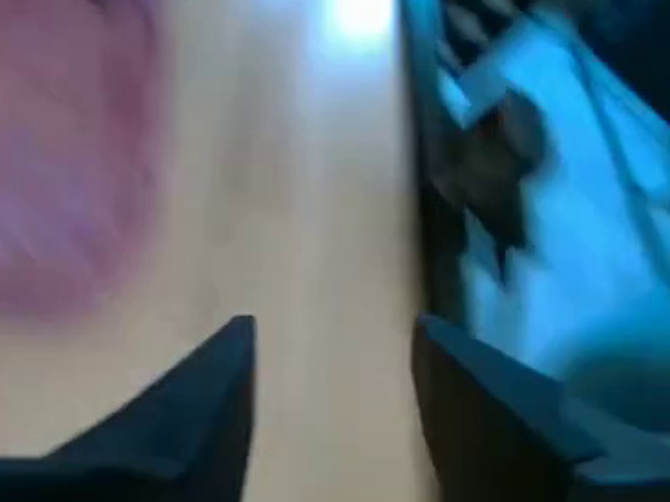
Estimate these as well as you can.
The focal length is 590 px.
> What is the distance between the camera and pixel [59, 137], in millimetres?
About 193 mm from the camera.
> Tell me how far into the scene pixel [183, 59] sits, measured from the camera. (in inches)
9.7 in or so.
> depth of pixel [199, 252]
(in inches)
I'd say 8.0 in.
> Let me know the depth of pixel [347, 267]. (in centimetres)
I'd say 23.8 cm.
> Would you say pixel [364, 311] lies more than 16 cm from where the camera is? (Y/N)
Y
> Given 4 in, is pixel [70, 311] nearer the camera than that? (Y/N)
N
